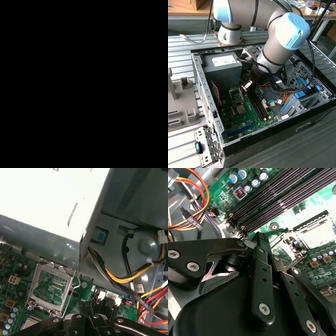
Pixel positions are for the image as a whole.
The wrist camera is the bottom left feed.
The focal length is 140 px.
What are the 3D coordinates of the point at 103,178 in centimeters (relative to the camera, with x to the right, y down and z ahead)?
(0.8, -3.2, 6.1)

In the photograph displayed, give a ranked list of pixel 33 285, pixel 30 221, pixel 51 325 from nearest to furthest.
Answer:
pixel 30 221, pixel 51 325, pixel 33 285

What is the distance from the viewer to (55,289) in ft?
0.612

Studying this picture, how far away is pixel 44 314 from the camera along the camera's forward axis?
0.177 meters

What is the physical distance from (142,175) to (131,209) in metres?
0.057

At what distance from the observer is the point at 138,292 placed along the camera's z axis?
0.643ft

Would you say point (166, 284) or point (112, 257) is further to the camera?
point (112, 257)

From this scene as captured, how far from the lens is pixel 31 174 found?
6.0cm

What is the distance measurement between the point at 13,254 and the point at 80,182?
0.171m

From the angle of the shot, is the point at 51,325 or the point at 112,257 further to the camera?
the point at 112,257

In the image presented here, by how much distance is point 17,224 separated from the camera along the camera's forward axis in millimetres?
64

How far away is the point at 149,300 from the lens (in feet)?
0.499

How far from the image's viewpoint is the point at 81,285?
188mm

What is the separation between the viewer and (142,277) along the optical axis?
20.4cm

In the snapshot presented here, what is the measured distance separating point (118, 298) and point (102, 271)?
38 mm

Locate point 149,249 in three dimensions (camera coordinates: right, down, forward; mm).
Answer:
(97, -4, 213)

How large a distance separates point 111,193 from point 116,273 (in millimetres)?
110

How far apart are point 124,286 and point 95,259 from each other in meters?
0.054

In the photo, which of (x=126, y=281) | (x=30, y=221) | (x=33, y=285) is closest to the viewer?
(x=30, y=221)

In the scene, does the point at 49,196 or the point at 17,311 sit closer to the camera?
the point at 49,196

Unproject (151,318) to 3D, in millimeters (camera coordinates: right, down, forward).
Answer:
(89, 88, 185)

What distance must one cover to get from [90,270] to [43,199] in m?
0.155

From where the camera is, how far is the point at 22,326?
0.557ft
